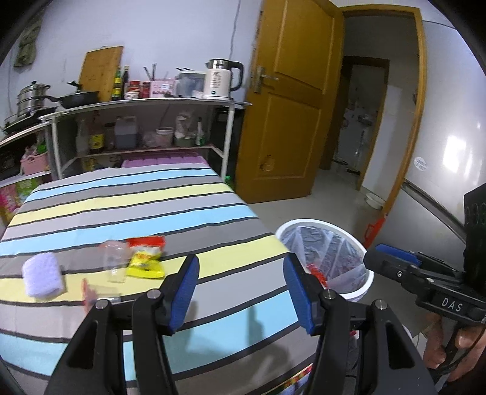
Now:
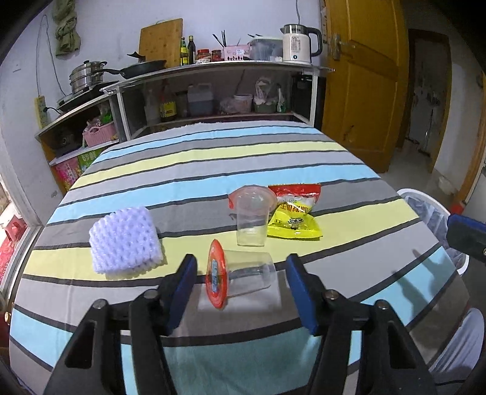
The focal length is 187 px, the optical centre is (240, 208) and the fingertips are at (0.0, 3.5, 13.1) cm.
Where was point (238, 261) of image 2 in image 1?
[102, 293]
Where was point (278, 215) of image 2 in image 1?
[133, 260]
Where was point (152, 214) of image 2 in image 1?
[58, 257]
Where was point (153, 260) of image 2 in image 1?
[59, 289]
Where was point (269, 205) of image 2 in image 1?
[126, 253]
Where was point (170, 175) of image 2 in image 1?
[75, 222]
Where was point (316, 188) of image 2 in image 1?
[162, 239]
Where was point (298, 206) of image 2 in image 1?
[144, 254]
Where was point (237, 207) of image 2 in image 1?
[106, 255]
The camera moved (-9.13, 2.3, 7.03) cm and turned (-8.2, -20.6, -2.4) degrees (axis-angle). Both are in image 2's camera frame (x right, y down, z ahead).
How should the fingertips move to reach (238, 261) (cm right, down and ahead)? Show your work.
Same point in image 1: (102, 293)
Lens distortion: too large to triangulate
Estimated depth ≈ 11.8 cm
Right of the camera = (x - centre x) × depth / focal length = (238 - 240) × 11.8 / 187 = -0.1 cm
Down from the camera = (y - centre y) × depth / focal length = (261 - 208) × 11.8 / 187 = 3.3 cm
Offset = (right, down, depth) - fingertips = (-0.1, 3.3, 11.8) - (0.0, 3.5, 13.1) = (-0.1, -0.2, -1.3) cm
Between the fingers? yes
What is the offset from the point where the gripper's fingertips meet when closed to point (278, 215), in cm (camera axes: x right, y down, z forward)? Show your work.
Same point in image 1: (133, 260)
Lens distortion: too large to triangulate
Estimated depth ≈ 17.3 cm
Right of the camera = (x - centre x) × depth / focal length = (278 - 240) × 17.3 / 187 = 3.5 cm
Down from the camera = (y - centre y) × depth / focal length = (215 - 208) × 17.3 / 187 = 0.6 cm
Offset = (right, down, depth) - fingertips = (3.5, 0.6, 17.3) - (0.0, 3.5, 13.1) = (3.5, -2.9, 4.2) cm
Between the fingers? no
